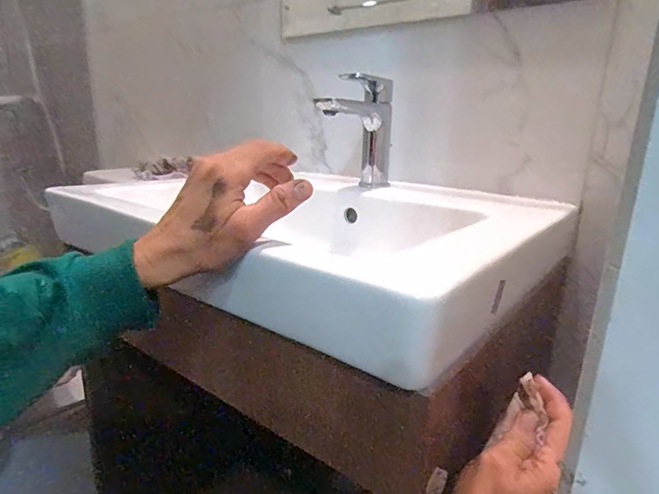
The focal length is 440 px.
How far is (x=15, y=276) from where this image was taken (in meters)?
0.320

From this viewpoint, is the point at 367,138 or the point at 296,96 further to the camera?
the point at 296,96

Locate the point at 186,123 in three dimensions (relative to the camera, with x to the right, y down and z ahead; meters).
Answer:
(-0.345, -0.300, 1.061)

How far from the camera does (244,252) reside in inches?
13.01

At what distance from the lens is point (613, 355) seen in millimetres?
86

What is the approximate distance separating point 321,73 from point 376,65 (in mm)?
102

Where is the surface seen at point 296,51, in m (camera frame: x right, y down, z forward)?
(-0.059, -0.354, 0.793)

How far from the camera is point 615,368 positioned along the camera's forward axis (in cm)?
8.7

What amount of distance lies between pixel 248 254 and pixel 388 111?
395 millimetres

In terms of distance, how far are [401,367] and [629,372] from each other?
0.643 feet

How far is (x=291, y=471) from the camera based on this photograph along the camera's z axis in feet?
2.604

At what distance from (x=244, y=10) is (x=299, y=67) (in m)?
0.156

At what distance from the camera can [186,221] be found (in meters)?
0.323

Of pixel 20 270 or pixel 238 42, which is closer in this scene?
pixel 20 270

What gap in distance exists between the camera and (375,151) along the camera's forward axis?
649mm

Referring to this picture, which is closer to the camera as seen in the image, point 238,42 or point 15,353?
point 15,353

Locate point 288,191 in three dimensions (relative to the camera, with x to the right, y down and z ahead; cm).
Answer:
(-3.2, -4.2, 33.3)

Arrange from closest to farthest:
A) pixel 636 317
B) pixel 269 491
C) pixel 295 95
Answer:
pixel 636 317 → pixel 269 491 → pixel 295 95

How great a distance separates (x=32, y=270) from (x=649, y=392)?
0.373 metres

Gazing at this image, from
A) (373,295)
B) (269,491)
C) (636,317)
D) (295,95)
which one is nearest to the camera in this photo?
(636,317)

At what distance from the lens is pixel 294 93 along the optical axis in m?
0.865

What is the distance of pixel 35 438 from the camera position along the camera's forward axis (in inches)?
29.92

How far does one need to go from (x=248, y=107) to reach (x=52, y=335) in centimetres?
77.9
